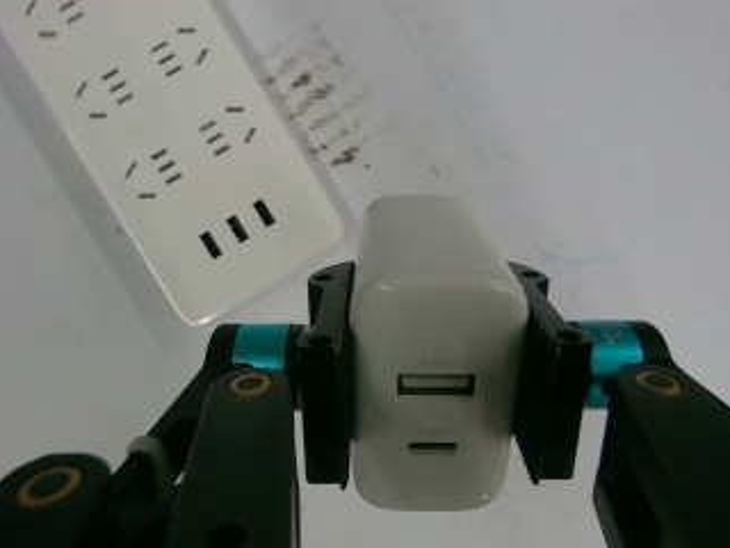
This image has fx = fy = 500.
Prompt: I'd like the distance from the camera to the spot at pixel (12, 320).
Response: ~10 inches

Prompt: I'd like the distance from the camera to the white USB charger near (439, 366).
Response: ~3 inches

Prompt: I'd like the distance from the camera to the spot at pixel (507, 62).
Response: ~10 inches

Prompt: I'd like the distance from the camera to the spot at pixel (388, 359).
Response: ~3 inches

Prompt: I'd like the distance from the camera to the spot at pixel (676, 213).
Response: ~11 inches

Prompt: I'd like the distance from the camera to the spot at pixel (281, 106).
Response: ~10 inches

